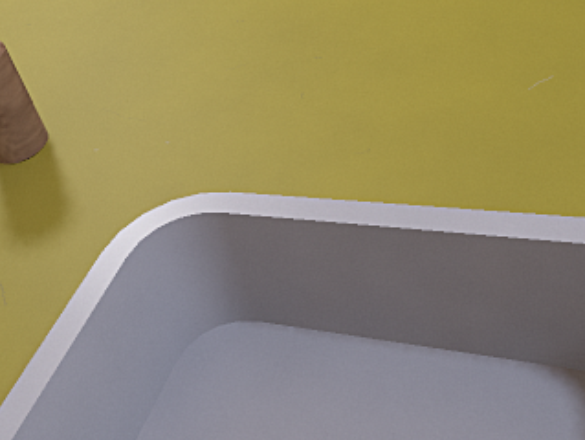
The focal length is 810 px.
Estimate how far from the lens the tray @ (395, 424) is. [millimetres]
Somewhere near 203 millimetres.

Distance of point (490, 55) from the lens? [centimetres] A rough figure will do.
Its depth is about 32 centimetres.

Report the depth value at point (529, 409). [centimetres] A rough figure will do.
Estimated at 20 centimetres.

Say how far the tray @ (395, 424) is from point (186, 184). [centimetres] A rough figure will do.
They're about 13 centimetres apart.

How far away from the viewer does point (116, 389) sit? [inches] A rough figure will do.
Around 8 inches.

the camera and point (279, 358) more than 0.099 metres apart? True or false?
true

